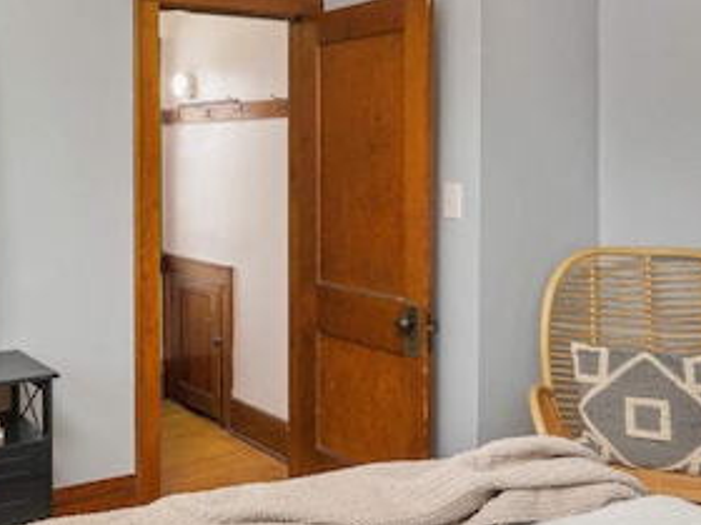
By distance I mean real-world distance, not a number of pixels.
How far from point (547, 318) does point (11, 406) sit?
1910mm

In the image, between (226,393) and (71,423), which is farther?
(226,393)

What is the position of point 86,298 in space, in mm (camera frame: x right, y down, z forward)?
(-981, 141, 3108)

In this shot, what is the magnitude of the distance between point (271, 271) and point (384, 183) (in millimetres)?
1010

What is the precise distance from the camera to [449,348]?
3.31m

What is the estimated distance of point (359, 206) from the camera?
342 centimetres

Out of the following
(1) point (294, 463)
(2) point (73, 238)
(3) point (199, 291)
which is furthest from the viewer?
(3) point (199, 291)

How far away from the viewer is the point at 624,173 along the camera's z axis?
3.55 meters

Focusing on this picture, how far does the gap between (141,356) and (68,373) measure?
0.30 metres

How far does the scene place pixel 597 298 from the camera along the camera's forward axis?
3444 mm

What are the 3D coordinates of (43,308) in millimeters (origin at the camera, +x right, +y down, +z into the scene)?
(-1106, 175, 2994)

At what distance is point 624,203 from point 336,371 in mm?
1279

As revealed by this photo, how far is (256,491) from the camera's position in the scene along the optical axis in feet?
5.77

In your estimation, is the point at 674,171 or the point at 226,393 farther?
the point at 226,393

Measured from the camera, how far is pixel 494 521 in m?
1.79

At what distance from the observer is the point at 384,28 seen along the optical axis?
10.5 feet

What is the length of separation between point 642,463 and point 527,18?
1567mm

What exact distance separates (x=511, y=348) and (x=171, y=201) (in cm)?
243

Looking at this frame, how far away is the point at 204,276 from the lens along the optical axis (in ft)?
15.2

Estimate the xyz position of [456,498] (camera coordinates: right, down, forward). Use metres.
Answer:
(0.19, 0.44, 1.77)

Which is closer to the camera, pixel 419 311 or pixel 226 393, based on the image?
pixel 419 311

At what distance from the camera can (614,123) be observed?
11.6 ft

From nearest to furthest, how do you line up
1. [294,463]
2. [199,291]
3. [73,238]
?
[73,238] → [294,463] → [199,291]
